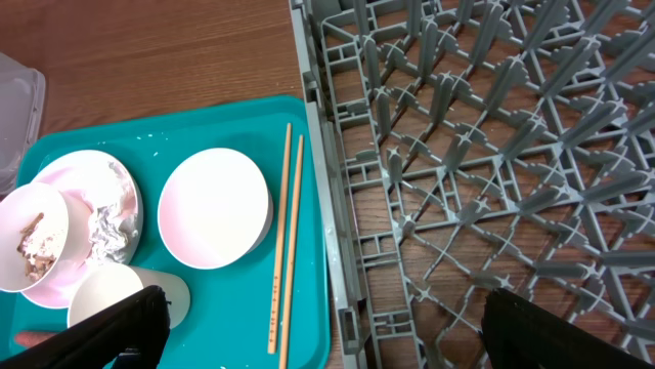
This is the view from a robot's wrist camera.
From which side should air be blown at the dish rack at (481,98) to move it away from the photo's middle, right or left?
left
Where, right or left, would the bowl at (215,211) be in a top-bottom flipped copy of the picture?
left
